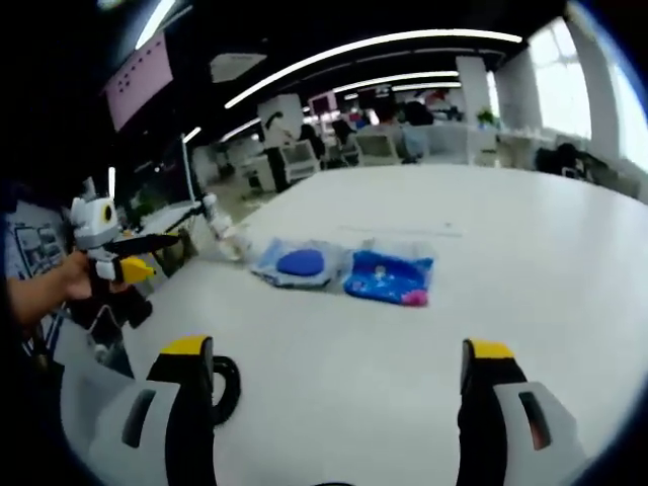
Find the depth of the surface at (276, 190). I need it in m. The z-distance from the camera to the surface at (276, 190) is 3.7 m.
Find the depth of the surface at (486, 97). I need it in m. The z-distance from the camera to the surface at (486, 97) is 3.1 m.
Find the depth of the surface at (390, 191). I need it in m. The z-distance from the camera to the surface at (390, 191) is 0.7 m.
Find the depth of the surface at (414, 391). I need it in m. The z-distance from the camera to the surface at (414, 391) is 0.2 m.
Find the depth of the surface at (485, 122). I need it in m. The z-distance from the camera to the surface at (485, 122) is 2.2 m.
